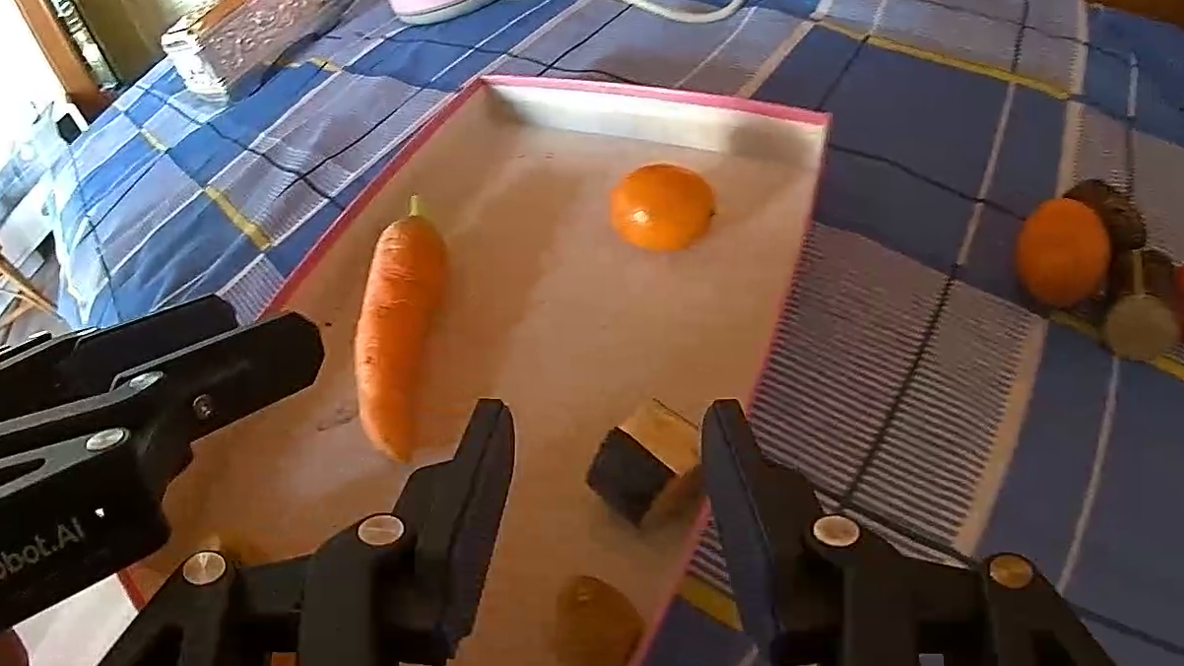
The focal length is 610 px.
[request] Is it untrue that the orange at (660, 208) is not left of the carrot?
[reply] No.
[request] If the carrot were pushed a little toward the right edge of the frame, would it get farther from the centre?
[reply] No.
